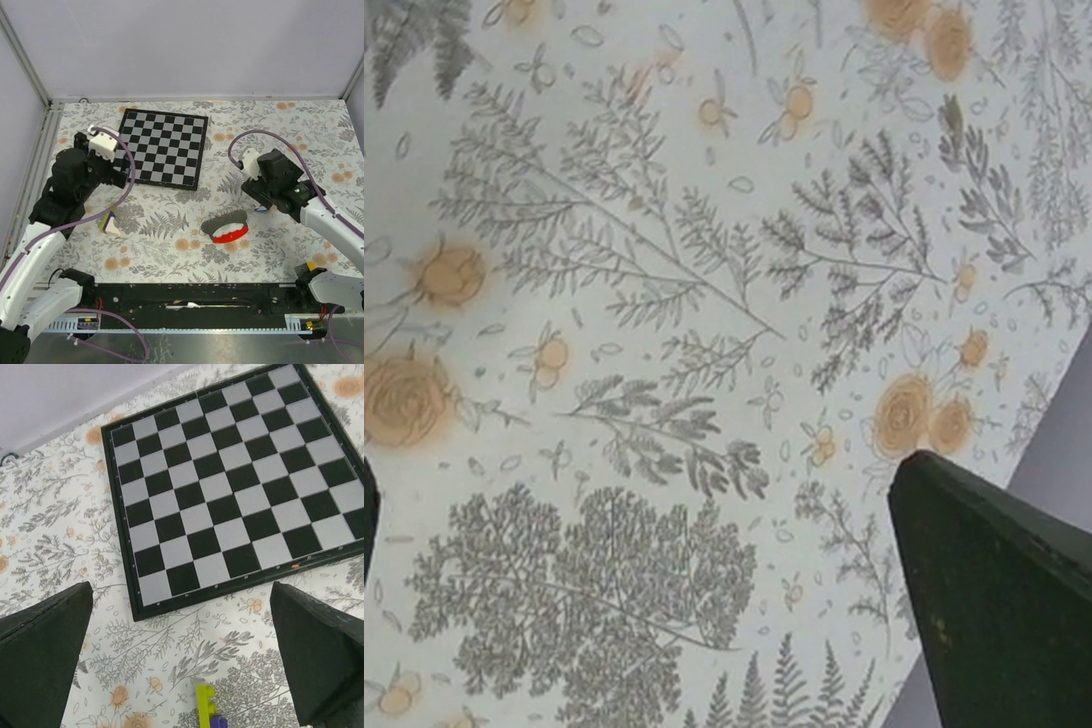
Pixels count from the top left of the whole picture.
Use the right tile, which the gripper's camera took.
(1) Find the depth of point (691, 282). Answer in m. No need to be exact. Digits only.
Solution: 0.32
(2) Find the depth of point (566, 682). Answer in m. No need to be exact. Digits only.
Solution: 0.32
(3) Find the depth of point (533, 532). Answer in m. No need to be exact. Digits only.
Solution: 0.30
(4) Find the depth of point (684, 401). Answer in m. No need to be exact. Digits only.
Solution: 0.33
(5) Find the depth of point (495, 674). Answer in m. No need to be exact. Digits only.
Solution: 0.30
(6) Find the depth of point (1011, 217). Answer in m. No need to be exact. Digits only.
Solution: 0.44
